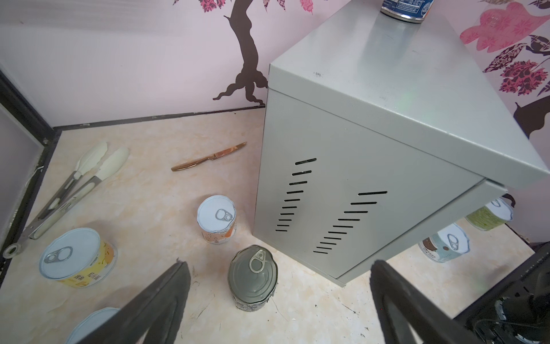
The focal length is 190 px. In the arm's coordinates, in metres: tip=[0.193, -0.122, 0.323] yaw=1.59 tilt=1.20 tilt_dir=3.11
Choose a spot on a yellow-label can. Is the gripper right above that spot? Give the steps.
Yellow-label can: pixel (78, 257)
Spot straight below the gripper: (255, 329)
Gap right in the picture ~ -0.285 m
Gap up in the picture ~ 0.081 m
Picture right, in the arm's axes = (cos(yaw), sin(yaw)) = (cos(1.59), sin(1.59)) = (-0.019, 1.000)
Picture up, in the arm's axes = (-sin(yaw), cos(yaw)) = (-1.000, -0.019)
Move = gap right * picture right + gap up * picture up = -0.285 * (-0.019, 1.000) + 0.081 * (-1.000, -0.019) = (-0.076, -0.287) m
New position = tip + move = (0.193, -0.122) + (-0.076, -0.287) = (0.117, -0.409) m
Length of the move = sqrt((-0.076)**2 + (-0.287)**2) = 0.297 m
Lined up (within 0.02 m)? 0.297 >= 0.02, so no
